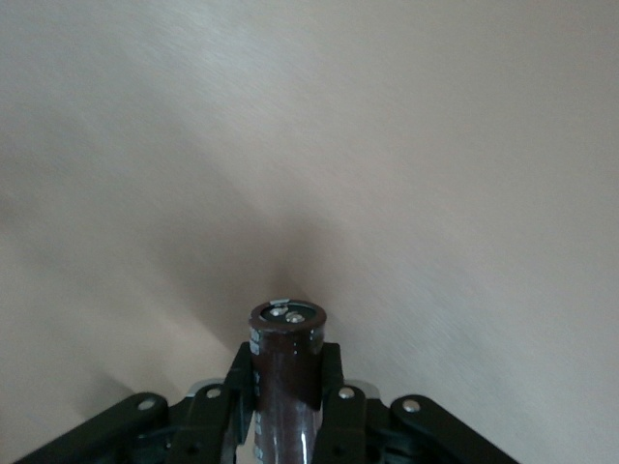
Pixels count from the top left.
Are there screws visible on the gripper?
Yes, there are.
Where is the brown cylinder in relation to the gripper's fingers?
Between the two black fingers.
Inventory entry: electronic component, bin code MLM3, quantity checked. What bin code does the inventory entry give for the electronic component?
The bin code given is MLM3.
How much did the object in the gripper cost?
Can't tell from the photo.
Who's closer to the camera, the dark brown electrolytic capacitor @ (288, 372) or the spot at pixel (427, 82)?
The dark brown electrolytic capacitor @ (288, 372)
